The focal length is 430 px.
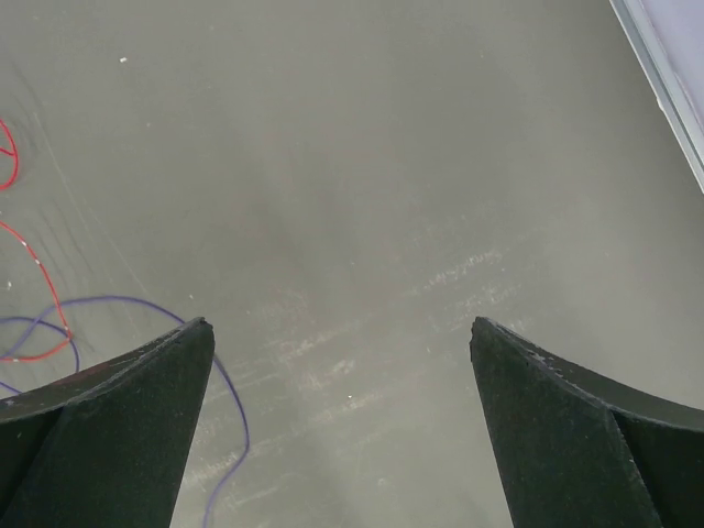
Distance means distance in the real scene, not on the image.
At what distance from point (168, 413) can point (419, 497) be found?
26.2 cm

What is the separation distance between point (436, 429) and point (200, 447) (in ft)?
0.575

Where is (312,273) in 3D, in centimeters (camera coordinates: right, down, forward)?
(-2.8, 0.4, 30.9)

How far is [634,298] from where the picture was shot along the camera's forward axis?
0.301 meters

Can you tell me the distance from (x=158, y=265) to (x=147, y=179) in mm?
62

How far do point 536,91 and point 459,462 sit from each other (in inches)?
10.60

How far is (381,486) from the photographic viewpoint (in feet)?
1.038

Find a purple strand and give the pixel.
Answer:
[110,299]

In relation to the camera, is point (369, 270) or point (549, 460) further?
point (369, 270)

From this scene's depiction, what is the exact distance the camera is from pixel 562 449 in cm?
8.6

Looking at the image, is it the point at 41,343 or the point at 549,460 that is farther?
the point at 41,343

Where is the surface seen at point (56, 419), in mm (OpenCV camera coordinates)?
(-48, 25, 69)

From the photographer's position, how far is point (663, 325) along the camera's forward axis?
301 mm

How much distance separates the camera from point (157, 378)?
105mm

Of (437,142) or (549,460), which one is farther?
(437,142)

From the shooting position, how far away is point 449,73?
0.298 m

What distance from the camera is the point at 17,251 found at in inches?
12.48

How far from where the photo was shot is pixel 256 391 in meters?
0.316
